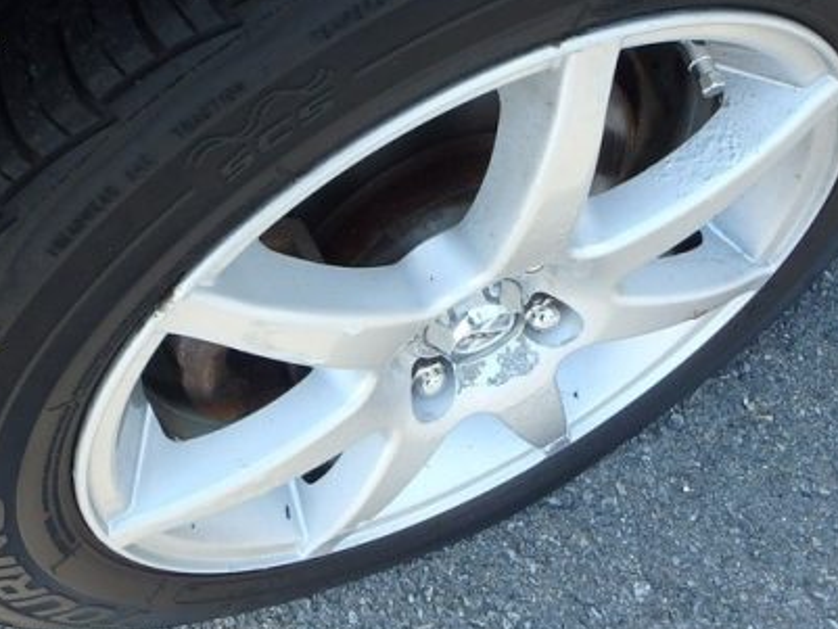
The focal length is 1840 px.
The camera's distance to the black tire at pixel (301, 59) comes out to 72 cm.
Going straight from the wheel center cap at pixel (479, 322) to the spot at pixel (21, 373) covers 24 cm.
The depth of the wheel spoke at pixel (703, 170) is 90 cm.
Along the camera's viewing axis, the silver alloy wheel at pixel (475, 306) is 90 cm out.
